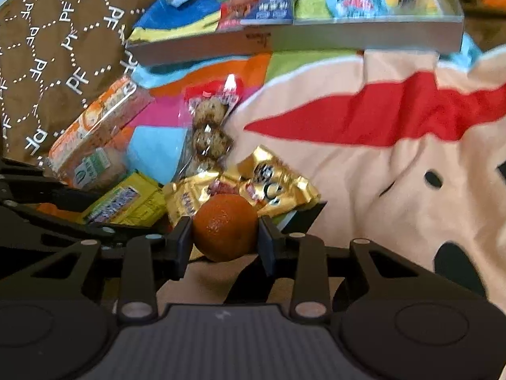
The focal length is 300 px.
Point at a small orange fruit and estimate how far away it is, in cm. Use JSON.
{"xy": [225, 223], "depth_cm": 12.9}
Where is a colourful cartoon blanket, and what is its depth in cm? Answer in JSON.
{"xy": [418, 153], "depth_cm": 16.4}
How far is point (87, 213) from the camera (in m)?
0.206
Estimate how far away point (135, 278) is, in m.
0.068
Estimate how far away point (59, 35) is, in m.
0.370
